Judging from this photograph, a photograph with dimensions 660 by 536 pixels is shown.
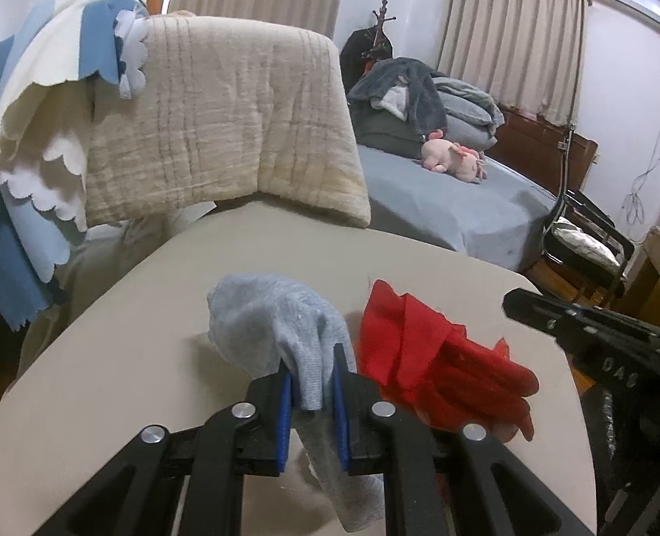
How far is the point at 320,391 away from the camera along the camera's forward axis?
0.093 m

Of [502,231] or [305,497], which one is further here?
[502,231]

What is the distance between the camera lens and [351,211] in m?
0.444

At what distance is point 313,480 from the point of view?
164 millimetres

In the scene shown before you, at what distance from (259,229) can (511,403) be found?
1.195ft

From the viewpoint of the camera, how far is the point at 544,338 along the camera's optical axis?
1.089 ft

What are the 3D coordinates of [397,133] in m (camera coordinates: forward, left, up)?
(1.330, -0.336, 0.659)

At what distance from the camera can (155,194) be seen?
0.334m

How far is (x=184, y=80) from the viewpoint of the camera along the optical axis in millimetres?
273

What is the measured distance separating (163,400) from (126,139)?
297mm

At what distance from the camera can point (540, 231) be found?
124.9 centimetres

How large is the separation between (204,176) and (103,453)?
348 mm

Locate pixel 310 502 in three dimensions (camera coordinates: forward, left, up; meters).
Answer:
(0.149, 0.010, -0.153)

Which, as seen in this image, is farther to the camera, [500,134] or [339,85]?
[500,134]

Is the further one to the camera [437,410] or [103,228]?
[103,228]

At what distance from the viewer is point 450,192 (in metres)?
0.916

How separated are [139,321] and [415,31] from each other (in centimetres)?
356.7

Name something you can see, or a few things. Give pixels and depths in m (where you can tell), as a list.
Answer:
- folding chair (588, 236)
- crumpled red cloth (414, 348): 0.203 m
- crumpled grey cloth (273, 314): 0.113 m
- beige table (117, 334): 0.219 m
